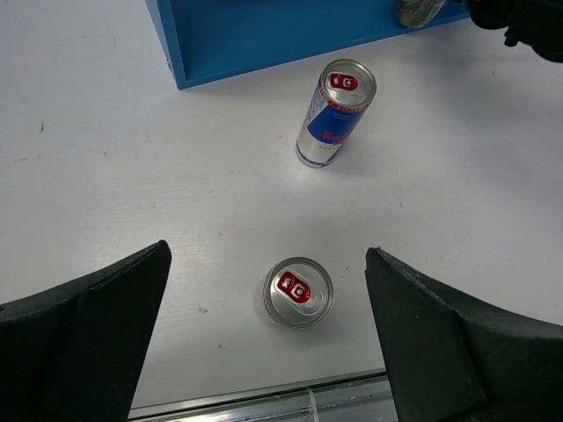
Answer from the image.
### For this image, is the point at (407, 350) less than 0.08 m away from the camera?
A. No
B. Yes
A. No

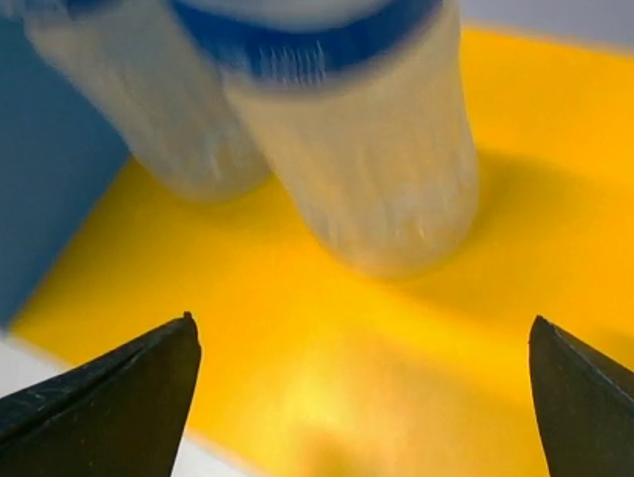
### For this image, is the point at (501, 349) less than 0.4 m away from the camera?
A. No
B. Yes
B. Yes

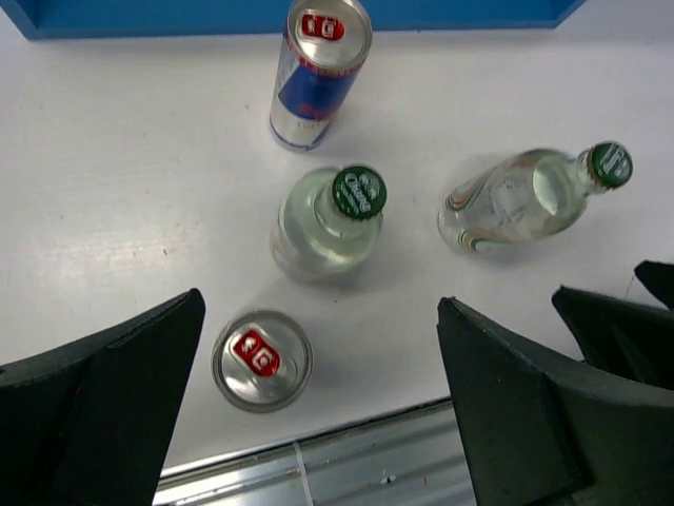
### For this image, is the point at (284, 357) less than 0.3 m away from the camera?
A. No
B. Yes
B. Yes

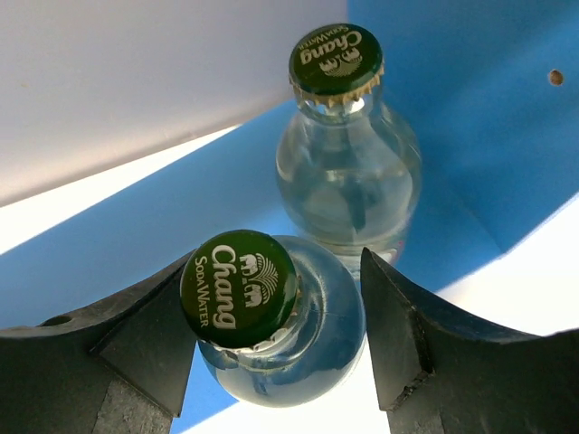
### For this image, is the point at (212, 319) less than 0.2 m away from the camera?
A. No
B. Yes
B. Yes

